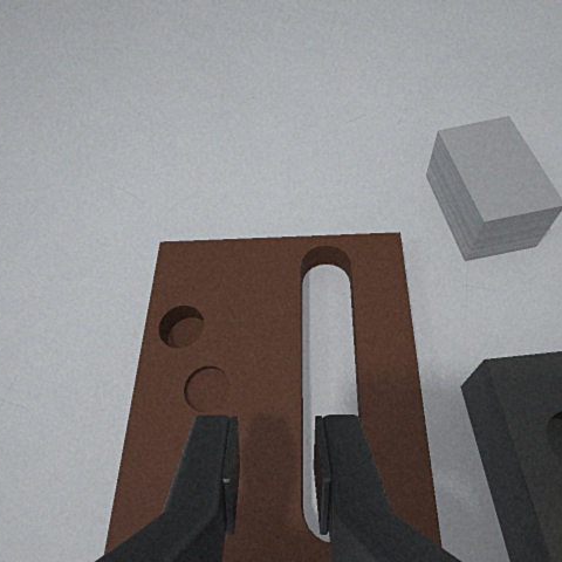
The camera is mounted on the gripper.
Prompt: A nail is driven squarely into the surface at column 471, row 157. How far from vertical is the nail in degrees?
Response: 0

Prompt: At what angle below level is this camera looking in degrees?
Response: 60

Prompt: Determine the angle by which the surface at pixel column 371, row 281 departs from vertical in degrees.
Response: 90

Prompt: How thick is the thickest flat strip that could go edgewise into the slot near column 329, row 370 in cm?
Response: 1.9

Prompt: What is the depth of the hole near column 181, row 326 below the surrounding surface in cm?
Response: 1.1

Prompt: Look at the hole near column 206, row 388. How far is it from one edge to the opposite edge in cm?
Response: 1.6

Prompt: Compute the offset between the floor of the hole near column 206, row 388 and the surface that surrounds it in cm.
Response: 0.3

